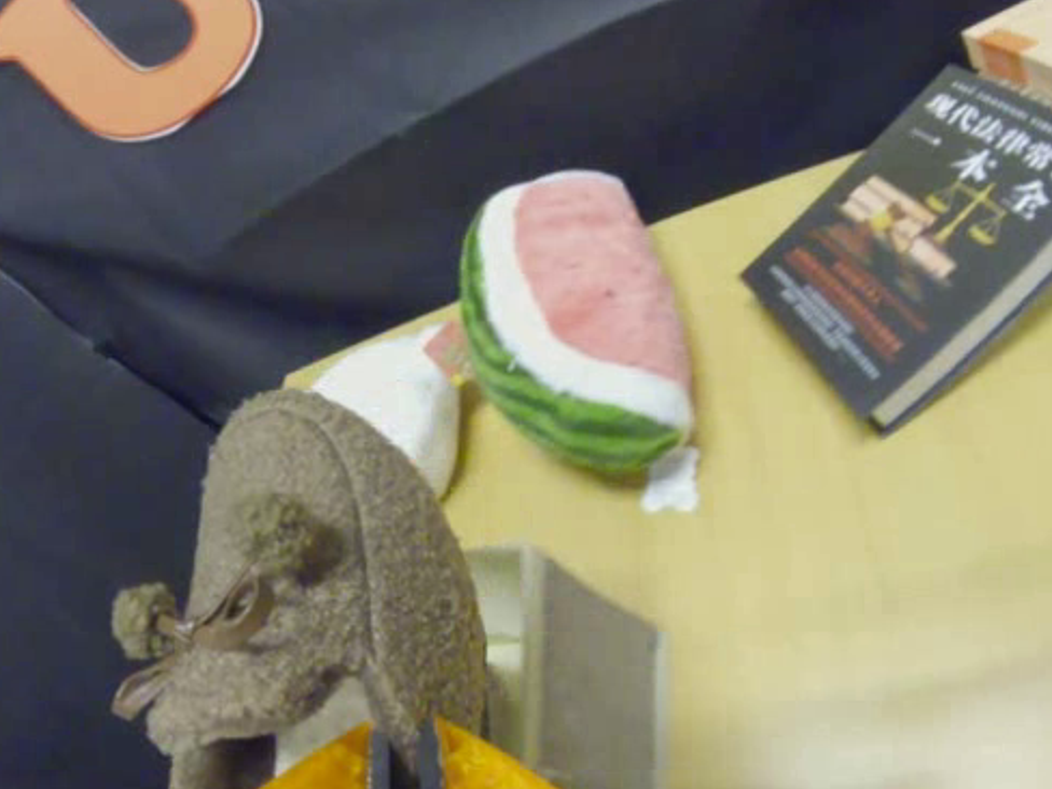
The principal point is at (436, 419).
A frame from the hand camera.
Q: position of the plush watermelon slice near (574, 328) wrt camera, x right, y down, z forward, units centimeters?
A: (8.9, -6.6, 43.8)
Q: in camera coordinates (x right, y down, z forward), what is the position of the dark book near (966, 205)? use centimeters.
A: (34.1, -15.6, 32.7)
